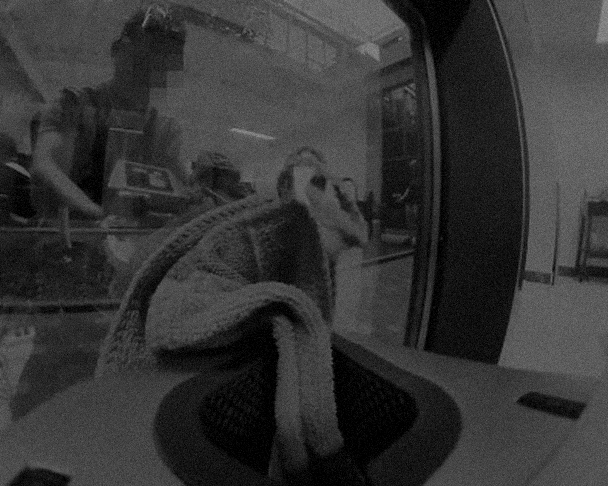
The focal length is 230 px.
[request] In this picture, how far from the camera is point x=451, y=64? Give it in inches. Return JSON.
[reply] {"estimate_in": 8.7}
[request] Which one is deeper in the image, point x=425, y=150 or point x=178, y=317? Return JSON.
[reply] {"estimate": "point x=425, y=150"}
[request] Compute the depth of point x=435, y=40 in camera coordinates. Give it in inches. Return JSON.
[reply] {"estimate_in": 9.0}
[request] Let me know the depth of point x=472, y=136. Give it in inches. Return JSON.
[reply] {"estimate_in": 8.7}
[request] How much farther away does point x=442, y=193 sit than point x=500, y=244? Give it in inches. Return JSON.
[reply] {"estimate_in": 1.9}
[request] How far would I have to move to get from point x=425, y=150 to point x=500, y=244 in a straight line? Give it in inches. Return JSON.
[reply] {"estimate_in": 5.7}
